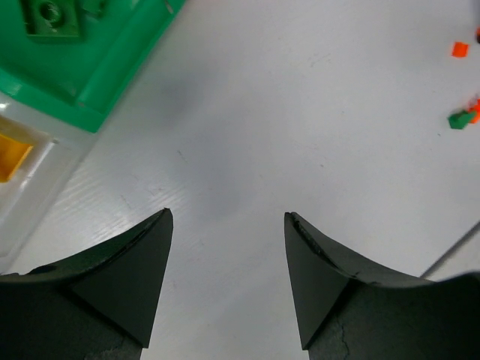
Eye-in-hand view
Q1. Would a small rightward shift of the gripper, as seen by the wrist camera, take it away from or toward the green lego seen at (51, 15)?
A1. Away from

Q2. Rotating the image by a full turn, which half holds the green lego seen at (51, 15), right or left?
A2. Left

